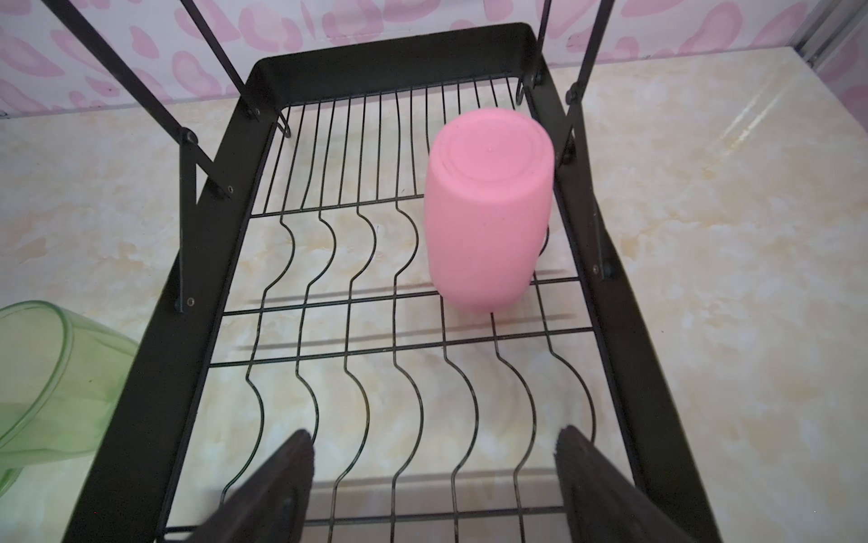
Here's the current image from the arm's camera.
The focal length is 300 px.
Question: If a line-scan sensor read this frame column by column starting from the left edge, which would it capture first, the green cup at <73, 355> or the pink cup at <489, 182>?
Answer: the green cup

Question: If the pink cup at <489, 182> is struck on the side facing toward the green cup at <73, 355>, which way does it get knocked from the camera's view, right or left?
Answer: right

